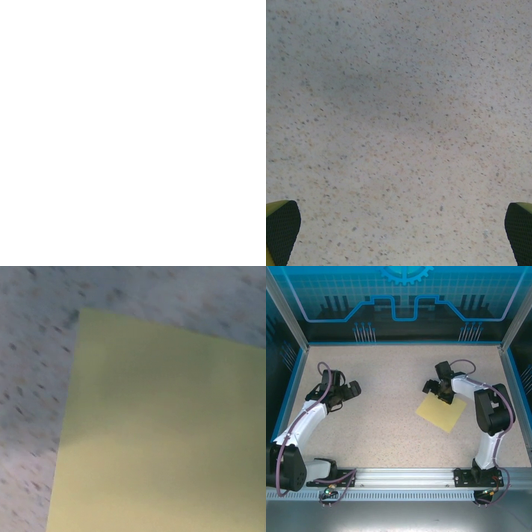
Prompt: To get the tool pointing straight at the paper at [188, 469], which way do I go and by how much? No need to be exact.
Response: Right 2 cm, then up 1 cm

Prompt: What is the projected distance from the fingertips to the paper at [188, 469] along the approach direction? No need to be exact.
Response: 1 cm

